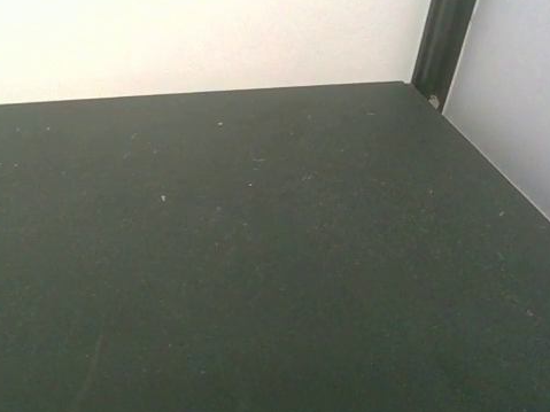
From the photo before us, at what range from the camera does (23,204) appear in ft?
1.03

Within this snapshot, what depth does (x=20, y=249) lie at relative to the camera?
0.28 metres

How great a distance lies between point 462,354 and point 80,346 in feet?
0.61

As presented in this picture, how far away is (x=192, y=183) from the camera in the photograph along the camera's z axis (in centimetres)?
35.0

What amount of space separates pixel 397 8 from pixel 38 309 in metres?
0.42

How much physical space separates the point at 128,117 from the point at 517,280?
314 millimetres

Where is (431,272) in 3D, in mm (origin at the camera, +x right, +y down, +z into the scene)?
(90, 38, 300)

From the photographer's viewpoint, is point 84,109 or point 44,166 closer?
point 44,166

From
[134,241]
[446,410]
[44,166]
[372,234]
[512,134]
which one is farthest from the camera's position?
[512,134]

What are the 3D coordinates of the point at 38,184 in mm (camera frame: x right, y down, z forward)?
(-166, -15, 335)

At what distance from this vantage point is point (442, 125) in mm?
448

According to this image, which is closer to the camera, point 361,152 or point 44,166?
point 44,166

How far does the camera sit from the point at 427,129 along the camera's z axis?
441 millimetres

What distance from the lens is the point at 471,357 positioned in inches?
9.99

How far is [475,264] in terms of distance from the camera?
0.31 metres

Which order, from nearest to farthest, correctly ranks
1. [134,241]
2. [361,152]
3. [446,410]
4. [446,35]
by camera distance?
[446,410] → [134,241] → [361,152] → [446,35]

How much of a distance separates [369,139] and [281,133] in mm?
72

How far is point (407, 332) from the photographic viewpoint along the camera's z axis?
26.3cm

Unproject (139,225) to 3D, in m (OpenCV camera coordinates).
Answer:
(-0.086, 0.012, 0.309)

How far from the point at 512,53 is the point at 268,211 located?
26.4 cm

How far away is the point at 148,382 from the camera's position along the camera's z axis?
0.737 ft

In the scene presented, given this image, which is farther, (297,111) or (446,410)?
(297,111)

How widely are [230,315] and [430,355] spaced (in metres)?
0.10
